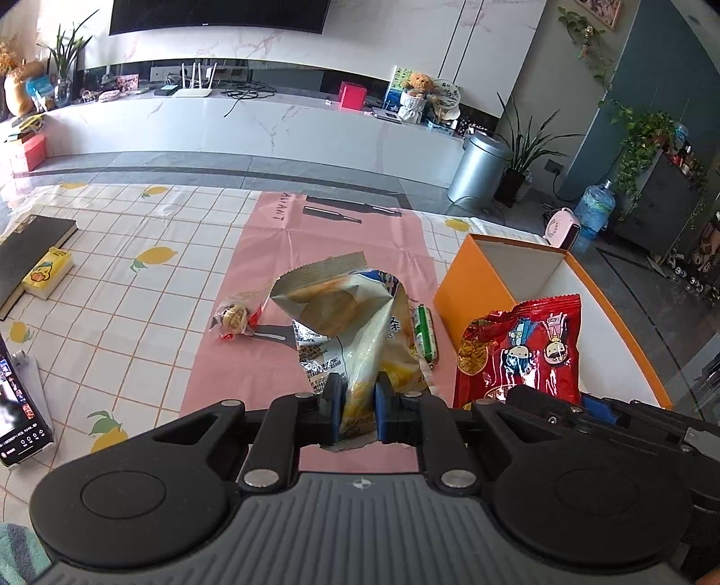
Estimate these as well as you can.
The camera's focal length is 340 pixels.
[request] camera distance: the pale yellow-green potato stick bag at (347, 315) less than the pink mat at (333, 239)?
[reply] yes
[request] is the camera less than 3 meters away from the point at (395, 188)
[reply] yes
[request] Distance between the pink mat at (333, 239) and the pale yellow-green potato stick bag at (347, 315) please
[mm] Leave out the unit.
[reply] 373
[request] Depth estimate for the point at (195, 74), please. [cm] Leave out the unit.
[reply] 133.9
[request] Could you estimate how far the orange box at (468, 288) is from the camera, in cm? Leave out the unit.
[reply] 38.6
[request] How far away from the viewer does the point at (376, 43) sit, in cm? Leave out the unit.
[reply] 140.5
